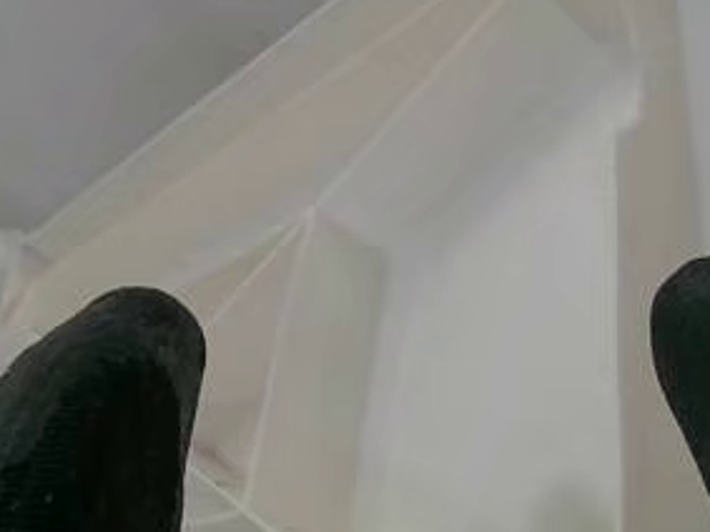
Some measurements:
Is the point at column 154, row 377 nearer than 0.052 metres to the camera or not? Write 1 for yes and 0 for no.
0
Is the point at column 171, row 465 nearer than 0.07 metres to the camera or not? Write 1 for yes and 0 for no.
0
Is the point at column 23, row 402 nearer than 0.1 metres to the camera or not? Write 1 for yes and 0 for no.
1
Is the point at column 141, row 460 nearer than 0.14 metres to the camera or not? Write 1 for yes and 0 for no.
1
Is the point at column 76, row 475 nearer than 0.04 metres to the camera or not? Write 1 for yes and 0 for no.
0
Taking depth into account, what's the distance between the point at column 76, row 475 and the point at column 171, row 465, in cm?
roughly 2.2 centimetres
